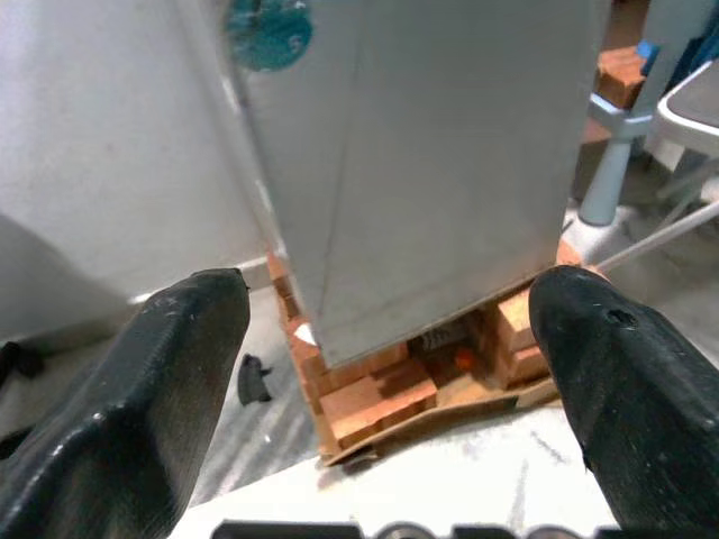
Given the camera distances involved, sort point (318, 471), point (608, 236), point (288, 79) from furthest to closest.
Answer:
point (608, 236)
point (318, 471)
point (288, 79)

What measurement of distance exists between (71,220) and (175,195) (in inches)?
8.38

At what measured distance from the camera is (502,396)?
2.702 ft

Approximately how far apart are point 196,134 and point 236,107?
0.536 metres

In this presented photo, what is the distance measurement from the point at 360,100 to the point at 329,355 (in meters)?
0.394

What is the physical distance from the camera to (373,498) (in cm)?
79.9

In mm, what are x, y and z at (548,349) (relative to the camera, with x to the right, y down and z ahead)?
(39, 17, 95)

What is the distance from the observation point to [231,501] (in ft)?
2.719

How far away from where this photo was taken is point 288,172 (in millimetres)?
483

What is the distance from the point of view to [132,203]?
95.4 centimetres

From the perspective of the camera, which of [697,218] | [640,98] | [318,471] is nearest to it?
[697,218]

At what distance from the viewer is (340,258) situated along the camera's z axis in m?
0.588

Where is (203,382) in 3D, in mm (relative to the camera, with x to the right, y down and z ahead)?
(-27, 19, 77)

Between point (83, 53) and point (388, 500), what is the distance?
0.931 meters

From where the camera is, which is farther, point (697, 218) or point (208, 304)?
point (697, 218)

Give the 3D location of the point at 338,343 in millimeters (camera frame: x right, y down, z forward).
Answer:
(-36, 110, 694)

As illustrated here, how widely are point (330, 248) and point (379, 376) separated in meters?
0.394

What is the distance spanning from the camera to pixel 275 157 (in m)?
0.468

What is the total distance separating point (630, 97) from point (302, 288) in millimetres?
907

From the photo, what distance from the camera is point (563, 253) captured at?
872 millimetres

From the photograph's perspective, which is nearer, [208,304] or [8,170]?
[208,304]

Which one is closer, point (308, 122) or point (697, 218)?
point (308, 122)

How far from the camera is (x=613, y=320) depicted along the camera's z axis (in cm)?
7.6
